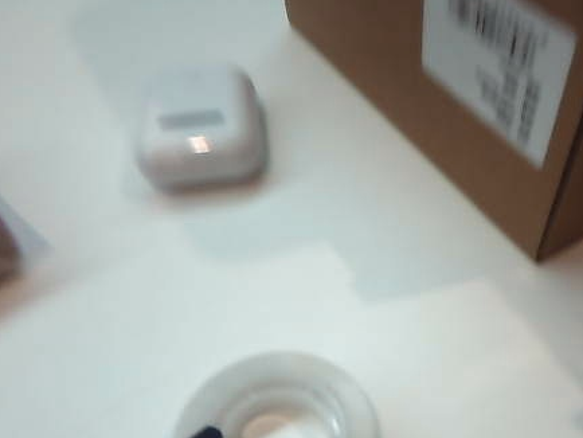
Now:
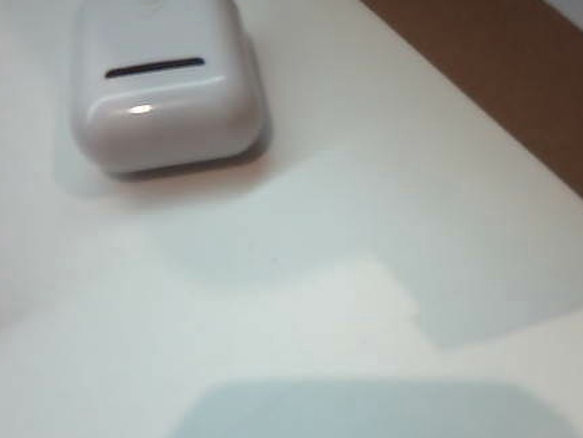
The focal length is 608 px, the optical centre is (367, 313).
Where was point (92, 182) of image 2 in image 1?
[145, 193]
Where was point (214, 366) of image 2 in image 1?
[213, 308]
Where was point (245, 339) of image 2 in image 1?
[235, 293]
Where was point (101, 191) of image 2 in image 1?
[150, 199]
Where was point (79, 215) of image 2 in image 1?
[135, 213]
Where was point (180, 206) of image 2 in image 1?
[202, 209]
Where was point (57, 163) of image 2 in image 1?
[123, 180]
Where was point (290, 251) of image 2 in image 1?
[272, 240]
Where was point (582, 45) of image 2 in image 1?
[463, 106]
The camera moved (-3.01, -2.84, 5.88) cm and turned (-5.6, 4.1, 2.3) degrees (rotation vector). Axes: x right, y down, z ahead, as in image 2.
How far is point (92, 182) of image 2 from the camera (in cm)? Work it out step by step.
Match in image 1: (145, 193)
Lens distortion: small
With the camera's turn undone = (145, 193) rotated by (5.6, -4.1, -2.3) degrees = (82, 136)
Disparity in y = 136 - 182 = -46 px
Pixels from centre = 136 - 313 = -177 px
Depth = (focal length * move down - pixels from centre * move ahead) / disparity = (608 * (-2.84) - (-177) * 5.88) / (-46) = (-1726.72 - (-1040.76)) / (-46) = -685.96 / (-46) = 14.9 cm
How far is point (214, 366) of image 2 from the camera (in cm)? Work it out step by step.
Match in image 1: (213, 308)
Lens distortion: small
With the camera's turn undone = (213, 308) rotated by (5.6, -4.1, -2.3) degrees = (164, 255)
Disparity in y = 255 - 366 = -111 px
Pixels from centre = 255 - 313 = -58 px
Depth = (focal length * move down - pixels from centre * move ahead) / disparity = (608 * (-2.84) - (-58) * 5.88) / (-111) = (-1726.72 - (-341.04)) / (-111) = -1385.68 / (-111) = 12.5 cm
